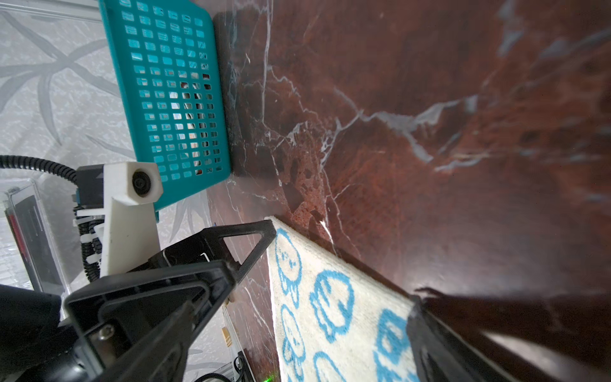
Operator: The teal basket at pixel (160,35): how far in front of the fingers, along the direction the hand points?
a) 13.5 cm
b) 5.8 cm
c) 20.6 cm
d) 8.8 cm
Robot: c) 20.6 cm
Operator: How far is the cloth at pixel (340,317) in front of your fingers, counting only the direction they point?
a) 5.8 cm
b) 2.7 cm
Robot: b) 2.7 cm
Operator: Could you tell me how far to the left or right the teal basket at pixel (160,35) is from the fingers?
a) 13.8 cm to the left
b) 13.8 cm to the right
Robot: a) 13.8 cm to the left
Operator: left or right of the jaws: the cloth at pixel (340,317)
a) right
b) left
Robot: a) right
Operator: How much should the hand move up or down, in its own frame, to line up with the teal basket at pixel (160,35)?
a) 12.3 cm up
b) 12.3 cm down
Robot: a) 12.3 cm up
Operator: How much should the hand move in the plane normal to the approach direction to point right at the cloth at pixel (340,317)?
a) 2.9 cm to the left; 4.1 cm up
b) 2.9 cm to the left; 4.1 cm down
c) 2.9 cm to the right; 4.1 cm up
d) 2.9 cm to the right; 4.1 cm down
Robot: d) 2.9 cm to the right; 4.1 cm down
